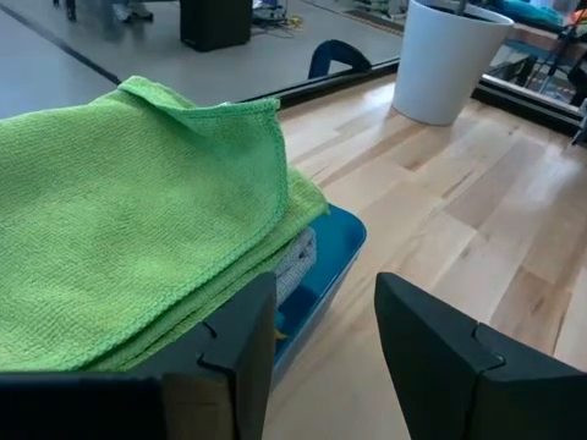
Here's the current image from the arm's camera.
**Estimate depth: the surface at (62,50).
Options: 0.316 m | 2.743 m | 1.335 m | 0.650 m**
2.743 m

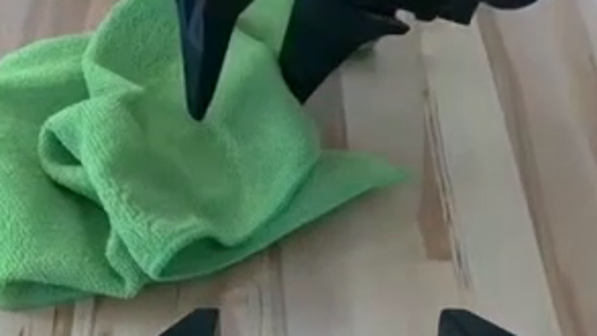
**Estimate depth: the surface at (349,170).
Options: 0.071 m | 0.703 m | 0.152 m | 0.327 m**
0.327 m

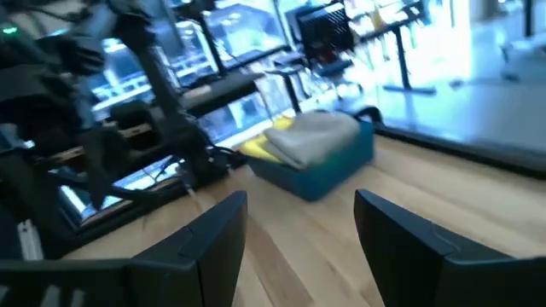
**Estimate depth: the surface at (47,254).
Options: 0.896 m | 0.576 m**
0.576 m

